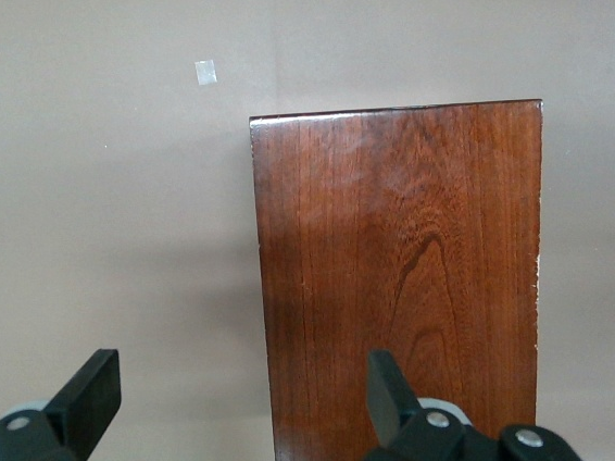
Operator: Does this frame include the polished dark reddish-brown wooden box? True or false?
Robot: True.
